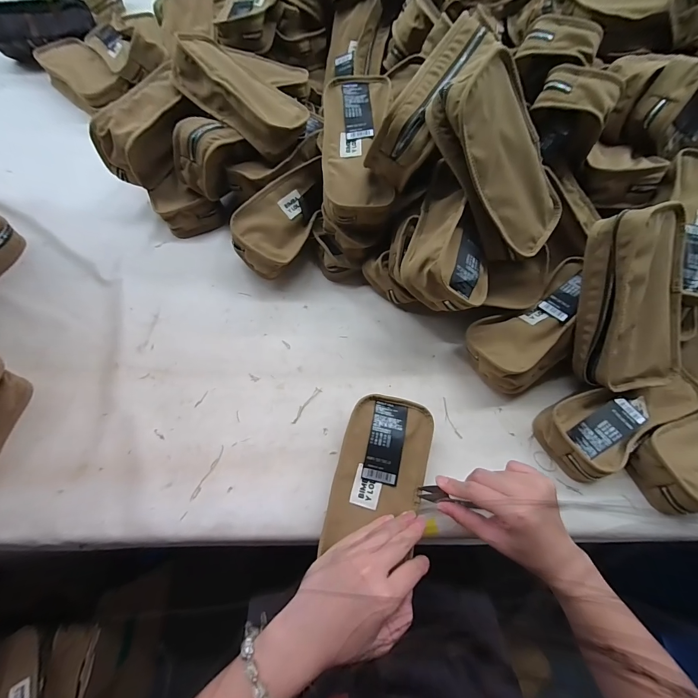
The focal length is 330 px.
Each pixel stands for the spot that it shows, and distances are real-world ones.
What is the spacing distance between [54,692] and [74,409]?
1.713ft

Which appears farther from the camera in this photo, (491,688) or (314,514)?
(491,688)

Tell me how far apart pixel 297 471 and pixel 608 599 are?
0.317 meters

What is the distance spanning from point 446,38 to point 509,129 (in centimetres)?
12.8

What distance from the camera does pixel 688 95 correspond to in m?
0.411

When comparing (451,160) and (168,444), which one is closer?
(451,160)

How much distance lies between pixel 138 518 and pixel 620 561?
109.4cm

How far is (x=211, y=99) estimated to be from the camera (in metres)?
0.454

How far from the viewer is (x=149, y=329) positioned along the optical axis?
44.4 centimetres

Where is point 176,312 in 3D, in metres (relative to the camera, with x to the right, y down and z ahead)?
(-0.237, -0.050, 0.459)

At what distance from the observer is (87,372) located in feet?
1.351

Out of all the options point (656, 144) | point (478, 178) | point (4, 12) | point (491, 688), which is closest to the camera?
point (478, 178)

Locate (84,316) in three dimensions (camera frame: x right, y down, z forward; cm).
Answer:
(-35.6, -4.4, 44.9)

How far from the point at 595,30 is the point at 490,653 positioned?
2.545 ft

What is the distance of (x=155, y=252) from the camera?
499 mm

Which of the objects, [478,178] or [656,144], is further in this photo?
[656,144]

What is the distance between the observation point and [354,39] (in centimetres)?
56.5

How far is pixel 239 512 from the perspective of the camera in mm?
352

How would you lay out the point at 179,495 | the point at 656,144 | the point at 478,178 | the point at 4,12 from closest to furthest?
the point at 478,178 → the point at 179,495 → the point at 656,144 → the point at 4,12

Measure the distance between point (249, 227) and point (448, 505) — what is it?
15.45 inches

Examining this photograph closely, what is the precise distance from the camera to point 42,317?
442 millimetres

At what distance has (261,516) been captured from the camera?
0.350 meters

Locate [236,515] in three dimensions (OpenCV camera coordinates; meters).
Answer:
(-0.118, 0.175, 0.350)
